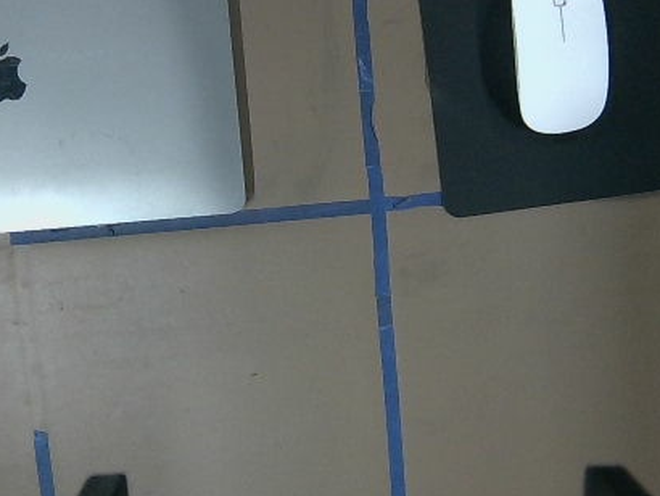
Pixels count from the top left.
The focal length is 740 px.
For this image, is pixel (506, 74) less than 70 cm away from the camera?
Yes
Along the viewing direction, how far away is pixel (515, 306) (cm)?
52.0
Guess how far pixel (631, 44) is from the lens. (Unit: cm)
49.5
